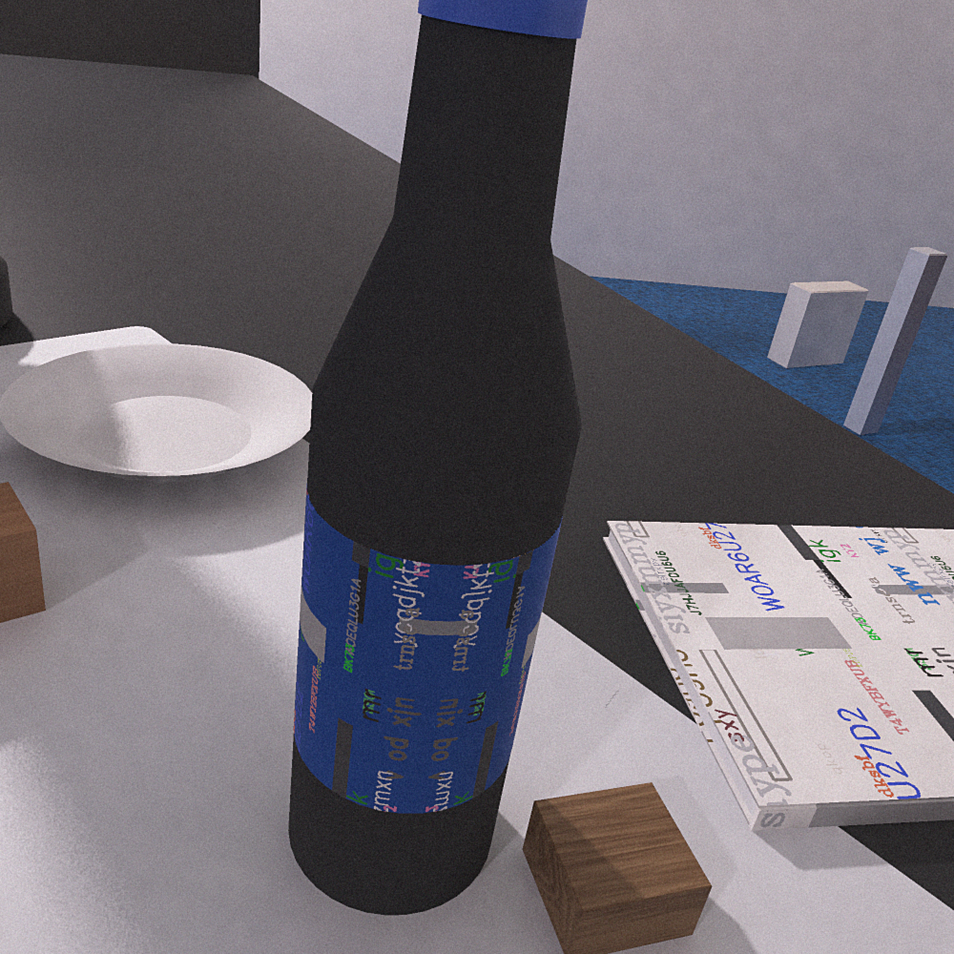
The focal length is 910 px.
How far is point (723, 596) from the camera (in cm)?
37.9
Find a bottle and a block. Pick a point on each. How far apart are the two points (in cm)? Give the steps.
Bottle: pixel (438, 474), depth ~ 17.7 cm
Block: pixel (613, 870), depth ~ 24.0 cm
Gap in the image plane ~ 11.3 cm
Depth gap = 24.0 - 17.7 = 6.3 cm
Straight-line distance = sqrt(gap in the image plane**2 + depth gap**2) = sqrt(11.3**2 + 6.3**2) = 12.9 cm
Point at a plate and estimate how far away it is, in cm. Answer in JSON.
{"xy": [157, 410], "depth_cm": 46.5}
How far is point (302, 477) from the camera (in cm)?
43.5
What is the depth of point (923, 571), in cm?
41.9
